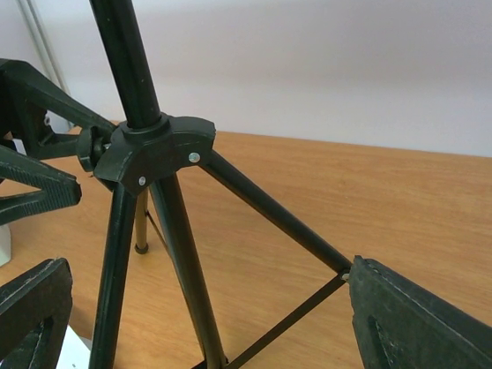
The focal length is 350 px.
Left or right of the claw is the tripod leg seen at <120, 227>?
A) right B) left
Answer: B
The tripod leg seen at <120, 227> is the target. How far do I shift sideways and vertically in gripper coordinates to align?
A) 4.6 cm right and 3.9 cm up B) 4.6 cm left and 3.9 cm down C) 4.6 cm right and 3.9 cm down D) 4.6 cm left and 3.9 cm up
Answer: B
